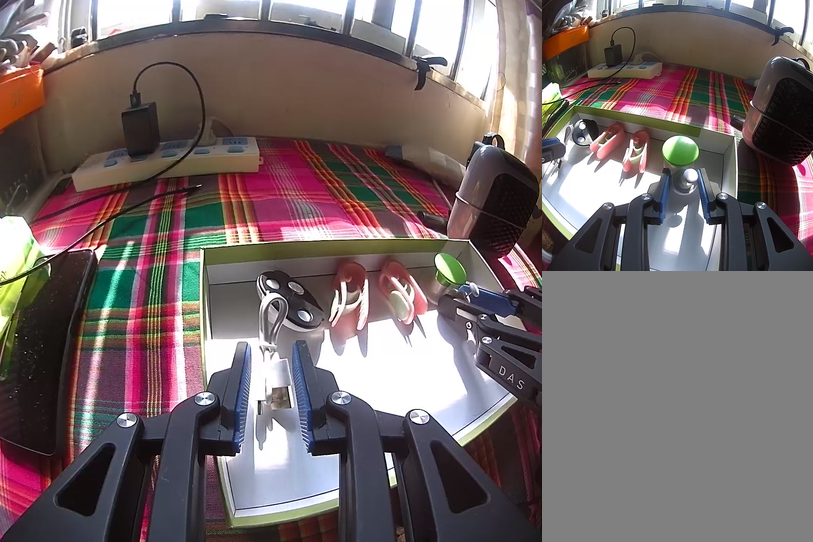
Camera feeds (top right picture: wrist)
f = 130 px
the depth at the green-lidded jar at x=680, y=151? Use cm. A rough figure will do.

Around 12 cm.

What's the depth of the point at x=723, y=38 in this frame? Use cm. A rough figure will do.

The point at x=723, y=38 sits about 29 cm away.

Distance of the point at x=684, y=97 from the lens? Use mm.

Roughly 243 mm.

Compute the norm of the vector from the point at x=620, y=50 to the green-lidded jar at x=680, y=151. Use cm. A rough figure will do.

Just about 38 cm.

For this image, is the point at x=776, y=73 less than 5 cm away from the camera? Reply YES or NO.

NO.

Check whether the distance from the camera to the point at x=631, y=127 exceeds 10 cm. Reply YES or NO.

YES.

